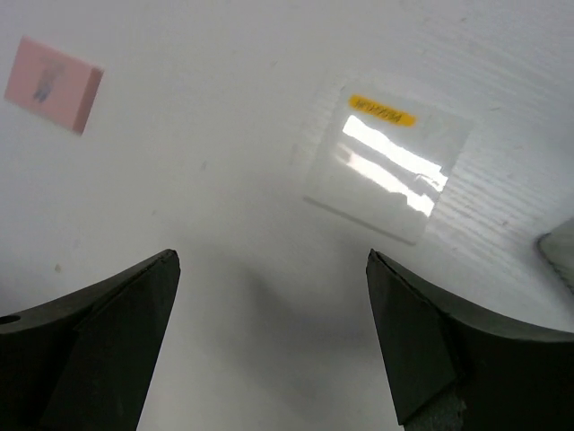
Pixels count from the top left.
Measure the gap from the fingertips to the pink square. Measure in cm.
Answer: Roughly 24.6 centimeters.
